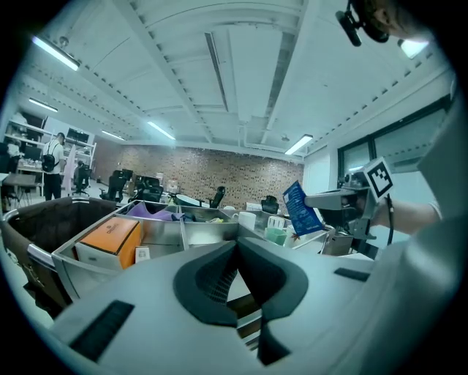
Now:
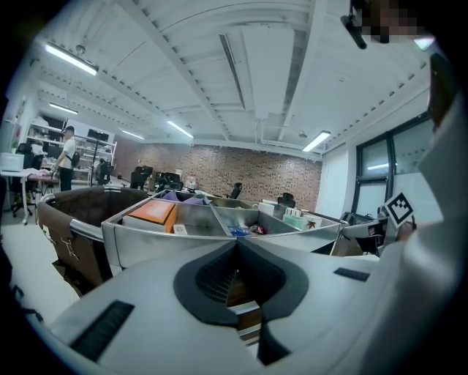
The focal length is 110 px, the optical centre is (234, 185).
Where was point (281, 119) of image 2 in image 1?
[265, 122]
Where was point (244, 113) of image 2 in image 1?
[227, 115]
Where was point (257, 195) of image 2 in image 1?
[240, 198]
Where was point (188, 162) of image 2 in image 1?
[169, 165]
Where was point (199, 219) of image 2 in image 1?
[169, 236]
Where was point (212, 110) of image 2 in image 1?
[194, 112]
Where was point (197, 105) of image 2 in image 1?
[179, 106]
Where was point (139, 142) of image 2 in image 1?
[119, 143]
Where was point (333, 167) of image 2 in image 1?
[314, 169]
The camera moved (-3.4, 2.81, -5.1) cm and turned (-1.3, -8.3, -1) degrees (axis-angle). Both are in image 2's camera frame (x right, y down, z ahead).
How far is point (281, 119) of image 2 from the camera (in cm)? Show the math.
Same point in image 1: (265, 122)
Lens distortion: too large to triangulate
Depth ≈ 225.7 cm
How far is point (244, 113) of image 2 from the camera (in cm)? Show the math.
Same point in image 1: (227, 115)
Lens distortion: too large to triangulate
Depth ≈ 239.4 cm
